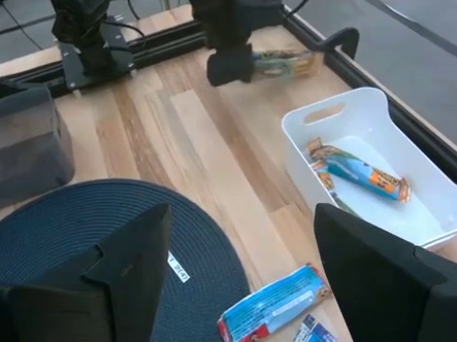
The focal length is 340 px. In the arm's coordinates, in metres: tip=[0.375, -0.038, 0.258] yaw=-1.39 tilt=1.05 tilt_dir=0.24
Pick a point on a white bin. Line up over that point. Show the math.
White bin: pixel (438, 194)
Spot straight below the gripper: below the picture
Offset right in the picture ≈ 0.225 m
Offset up in the picture ≈ 0.154 m
Picture right, in the arm's axes = (cos(yaw), sin(yaw)) = (cos(-1.39), sin(-1.39)) = (0.180, -0.984)
Picture up, in the arm's axes = (-sin(yaw), cos(yaw)) = (0.984, 0.180)
Move = offset right × picture right + offset up × picture up = 0.225 × (0.180, -0.984) + 0.154 × (0.984, 0.180) = (0.192, -0.194) m
Goal = tip + move = (0.375, -0.038) + (0.192, -0.194) = (0.567, -0.232) m
Distance to move = √(0.192² + (-0.194)²) = 0.273 m
Lined up before the move (within 0.02 m)? 0.273 ≥ 0.02, so no
